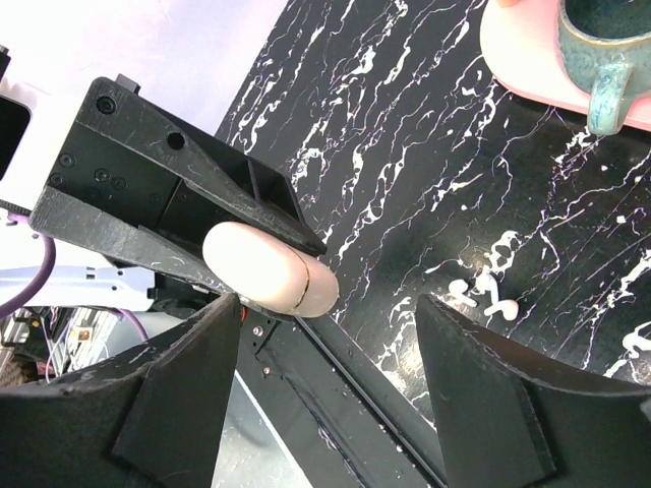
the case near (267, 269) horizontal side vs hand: left
